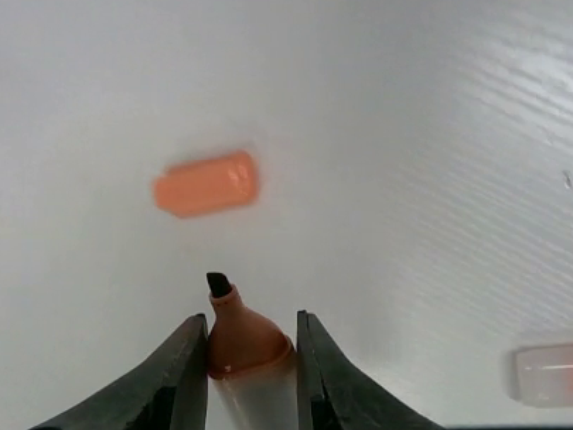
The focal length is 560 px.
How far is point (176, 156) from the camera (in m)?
0.259
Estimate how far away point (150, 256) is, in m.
0.270
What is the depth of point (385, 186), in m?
0.234
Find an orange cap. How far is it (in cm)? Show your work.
Position in the image: (195, 187)
Opposite edges: (200, 161), (211, 211)
Apparent size = sqrt((211 - 200)^2 + (211 - 161)^2) = 51 px
Actual size ≈ 2.2 cm
Depth = focal length * actual size / apparent size = 560 * 2.2 / 51 = 24.2 cm
